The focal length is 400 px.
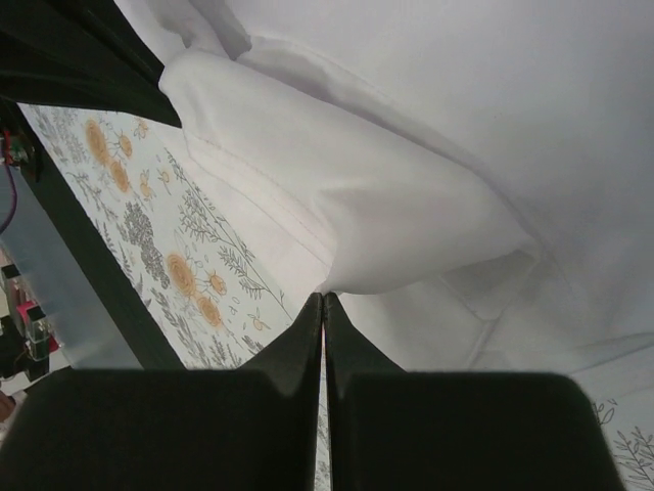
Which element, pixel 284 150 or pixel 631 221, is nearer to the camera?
pixel 631 221

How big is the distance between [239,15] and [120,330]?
0.446 m

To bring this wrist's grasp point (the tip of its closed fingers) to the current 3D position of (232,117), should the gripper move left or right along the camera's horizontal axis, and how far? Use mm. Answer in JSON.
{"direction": "left", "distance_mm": 41}

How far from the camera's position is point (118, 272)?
446 millimetres

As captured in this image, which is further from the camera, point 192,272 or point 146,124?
point 192,272

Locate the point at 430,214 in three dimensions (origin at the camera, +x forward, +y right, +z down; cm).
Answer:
(14.8, 3.8, -1.3)

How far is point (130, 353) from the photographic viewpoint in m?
0.526

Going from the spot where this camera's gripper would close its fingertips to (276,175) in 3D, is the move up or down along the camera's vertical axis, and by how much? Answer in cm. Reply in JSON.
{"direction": "up", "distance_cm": 5.3}

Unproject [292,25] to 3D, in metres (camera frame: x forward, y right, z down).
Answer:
(0.183, -0.016, -0.103)

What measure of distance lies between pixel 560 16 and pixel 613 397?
135 millimetres

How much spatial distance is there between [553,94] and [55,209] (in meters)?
0.574

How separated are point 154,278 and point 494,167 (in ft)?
1.096

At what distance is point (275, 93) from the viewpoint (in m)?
0.168

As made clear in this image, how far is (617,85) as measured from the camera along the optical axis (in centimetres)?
11.8

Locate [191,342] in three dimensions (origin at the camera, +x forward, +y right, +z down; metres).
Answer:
(0.383, -0.130, 0.088)

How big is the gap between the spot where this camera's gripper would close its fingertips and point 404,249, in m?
0.037

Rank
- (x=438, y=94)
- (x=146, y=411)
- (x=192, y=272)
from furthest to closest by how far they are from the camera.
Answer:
(x=192, y=272)
(x=438, y=94)
(x=146, y=411)

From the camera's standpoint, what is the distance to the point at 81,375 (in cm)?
3.4

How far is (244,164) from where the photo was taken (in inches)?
7.39

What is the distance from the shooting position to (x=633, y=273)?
13.2 cm

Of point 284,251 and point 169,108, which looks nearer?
point 169,108

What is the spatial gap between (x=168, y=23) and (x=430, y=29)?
12.4 cm

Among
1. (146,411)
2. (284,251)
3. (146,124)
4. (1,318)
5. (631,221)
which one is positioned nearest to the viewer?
(146,411)

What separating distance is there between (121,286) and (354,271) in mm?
386

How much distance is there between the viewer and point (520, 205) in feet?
0.483

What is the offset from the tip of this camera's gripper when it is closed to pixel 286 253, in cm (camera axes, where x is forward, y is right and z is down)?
(8.8, -2.3, -1.7)

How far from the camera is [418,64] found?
153 mm
